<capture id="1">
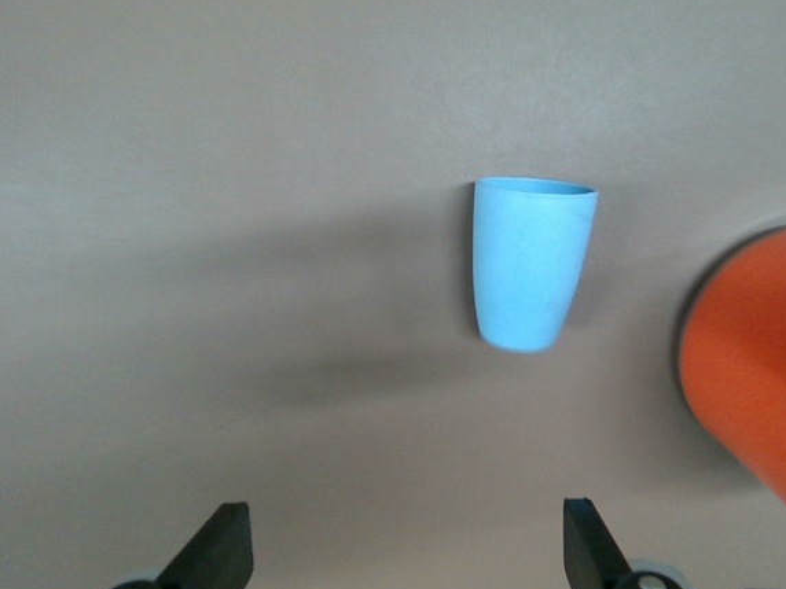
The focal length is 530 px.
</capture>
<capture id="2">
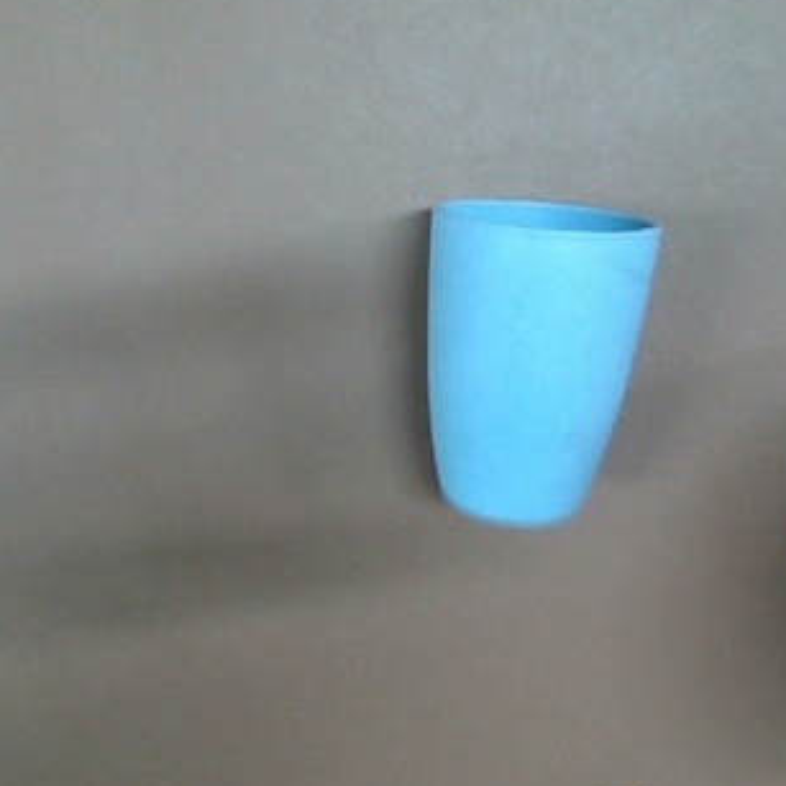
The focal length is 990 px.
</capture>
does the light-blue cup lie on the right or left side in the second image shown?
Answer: right
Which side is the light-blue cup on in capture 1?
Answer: right
